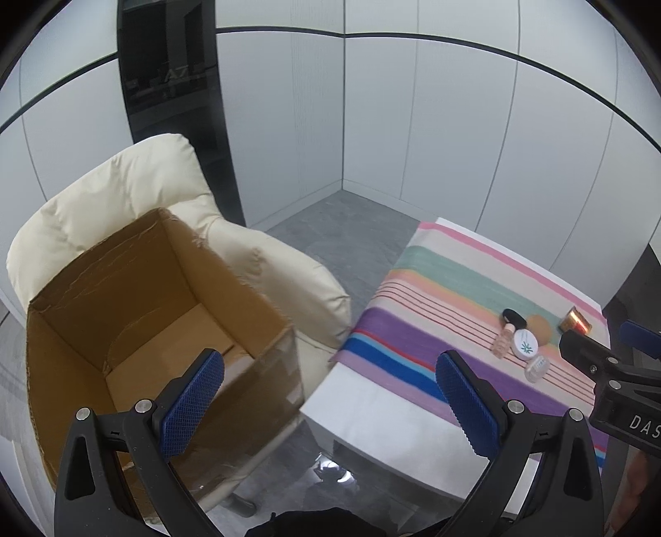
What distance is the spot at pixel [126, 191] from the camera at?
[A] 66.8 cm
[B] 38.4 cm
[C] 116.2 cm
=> B
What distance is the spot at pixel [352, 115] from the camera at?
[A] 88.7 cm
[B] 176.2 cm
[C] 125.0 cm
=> C
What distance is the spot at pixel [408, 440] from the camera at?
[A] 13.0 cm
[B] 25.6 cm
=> B
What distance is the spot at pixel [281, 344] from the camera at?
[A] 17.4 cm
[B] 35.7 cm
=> A
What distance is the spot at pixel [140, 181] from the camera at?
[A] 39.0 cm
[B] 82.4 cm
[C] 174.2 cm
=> A
